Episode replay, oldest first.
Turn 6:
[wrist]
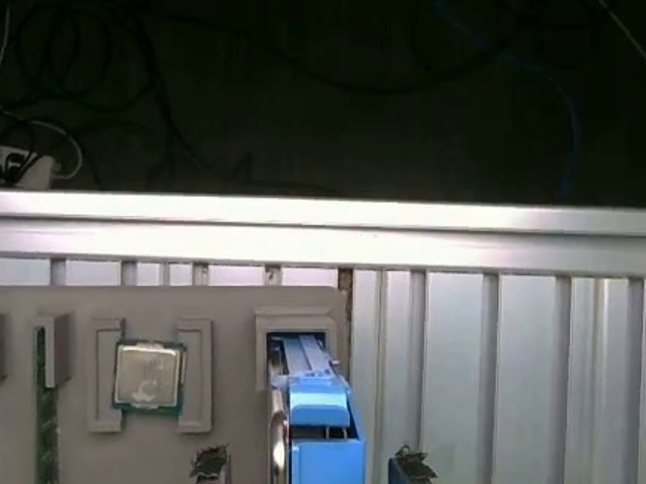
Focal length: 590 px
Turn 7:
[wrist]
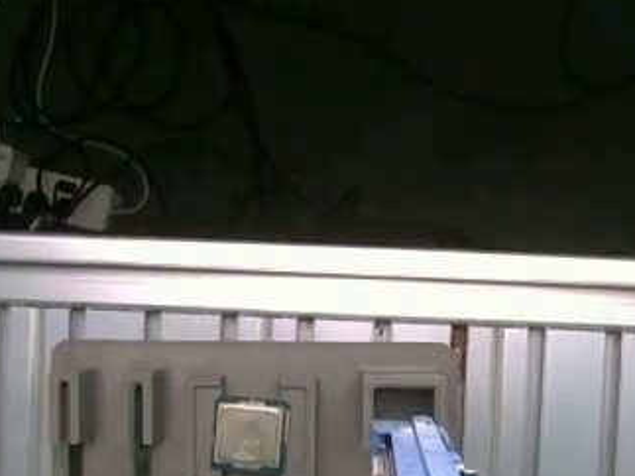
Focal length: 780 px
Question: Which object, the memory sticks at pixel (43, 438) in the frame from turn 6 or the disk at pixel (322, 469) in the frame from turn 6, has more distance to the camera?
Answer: memory sticks

